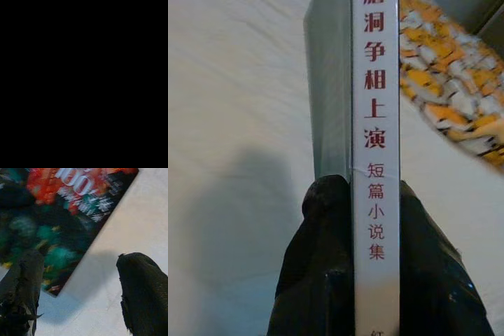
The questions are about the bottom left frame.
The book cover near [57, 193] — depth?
roughly 232 millimetres

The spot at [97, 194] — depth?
roughly 246 millimetres

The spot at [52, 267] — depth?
roughly 250 millimetres

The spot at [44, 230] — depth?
roughly 236 millimetres

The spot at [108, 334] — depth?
roughly 285 millimetres

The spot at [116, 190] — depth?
roughly 252 millimetres

